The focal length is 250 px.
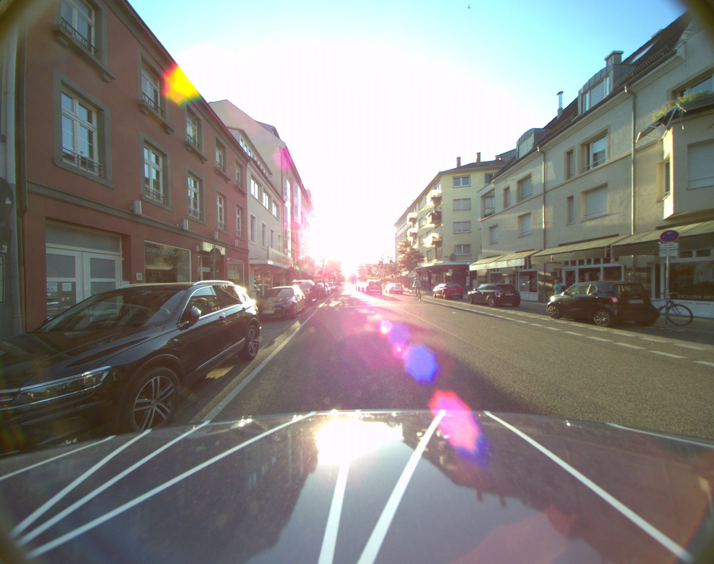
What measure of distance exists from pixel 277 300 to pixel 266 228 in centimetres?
1187

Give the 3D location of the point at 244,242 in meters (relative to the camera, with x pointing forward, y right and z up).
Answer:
(16.19, -7.36, 2.74)

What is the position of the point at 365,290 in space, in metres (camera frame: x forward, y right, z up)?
(31.52, 0.84, -0.69)

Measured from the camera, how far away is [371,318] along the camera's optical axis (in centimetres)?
1085

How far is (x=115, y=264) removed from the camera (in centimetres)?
754

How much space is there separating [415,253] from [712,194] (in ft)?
85.5

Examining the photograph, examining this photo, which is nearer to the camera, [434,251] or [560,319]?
[560,319]

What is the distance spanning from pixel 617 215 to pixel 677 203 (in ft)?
9.98

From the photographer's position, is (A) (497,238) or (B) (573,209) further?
(A) (497,238)

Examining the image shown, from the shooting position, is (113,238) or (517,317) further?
(517,317)

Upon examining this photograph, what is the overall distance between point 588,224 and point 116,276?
21175mm

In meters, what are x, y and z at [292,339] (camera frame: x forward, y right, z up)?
(7.58, -1.98, -1.64)

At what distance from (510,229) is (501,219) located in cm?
162

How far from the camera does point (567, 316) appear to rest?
9.79m

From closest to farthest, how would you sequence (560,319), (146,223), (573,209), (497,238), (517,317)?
(146,223) → (560,319) → (517,317) → (573,209) → (497,238)

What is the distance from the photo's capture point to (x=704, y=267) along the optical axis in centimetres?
962

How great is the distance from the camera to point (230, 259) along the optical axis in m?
14.5

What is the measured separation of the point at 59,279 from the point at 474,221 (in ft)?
119

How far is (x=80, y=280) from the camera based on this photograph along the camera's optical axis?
6.52 m

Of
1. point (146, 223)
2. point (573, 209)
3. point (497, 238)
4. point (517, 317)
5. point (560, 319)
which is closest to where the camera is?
point (146, 223)

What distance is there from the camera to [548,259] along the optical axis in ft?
49.9

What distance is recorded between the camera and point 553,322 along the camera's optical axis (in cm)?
1016

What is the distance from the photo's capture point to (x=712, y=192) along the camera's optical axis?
29.2ft
